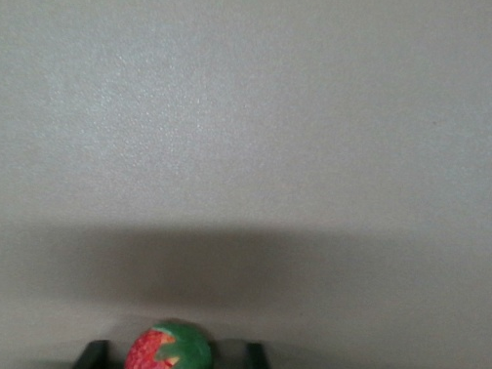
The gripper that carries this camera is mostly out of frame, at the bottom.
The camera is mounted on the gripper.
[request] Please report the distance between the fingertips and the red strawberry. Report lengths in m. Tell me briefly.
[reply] 0.035 m from the fingertips.
